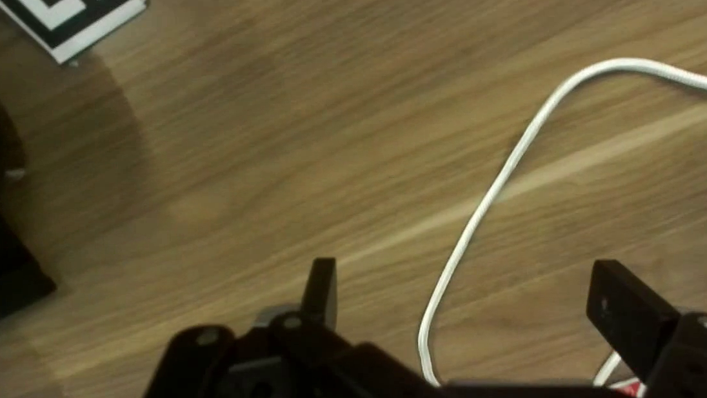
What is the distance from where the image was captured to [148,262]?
1.107ft

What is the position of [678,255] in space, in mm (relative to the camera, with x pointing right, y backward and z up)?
(229, -323, -40)

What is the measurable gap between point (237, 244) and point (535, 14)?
0.790ft

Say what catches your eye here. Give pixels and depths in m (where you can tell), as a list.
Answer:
- table (231, 162): 0.315 m
- strings (473, 224)

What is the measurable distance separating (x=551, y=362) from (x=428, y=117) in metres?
0.211

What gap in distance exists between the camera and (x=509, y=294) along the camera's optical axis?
0.336 m

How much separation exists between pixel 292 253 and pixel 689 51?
284 millimetres

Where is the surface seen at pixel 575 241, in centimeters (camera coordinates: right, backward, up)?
(15.5, -32.2, -3.0)

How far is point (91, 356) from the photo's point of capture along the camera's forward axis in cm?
36.1

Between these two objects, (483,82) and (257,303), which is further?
(257,303)

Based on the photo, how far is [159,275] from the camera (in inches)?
13.38

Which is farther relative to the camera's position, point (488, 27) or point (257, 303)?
point (257, 303)

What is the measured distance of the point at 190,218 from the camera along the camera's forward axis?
0.327 metres

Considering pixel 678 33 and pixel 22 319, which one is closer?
pixel 678 33

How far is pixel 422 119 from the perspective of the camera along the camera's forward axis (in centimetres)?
30.1

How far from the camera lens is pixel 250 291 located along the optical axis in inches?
13.41

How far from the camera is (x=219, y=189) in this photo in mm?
320

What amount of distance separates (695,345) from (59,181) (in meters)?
0.353
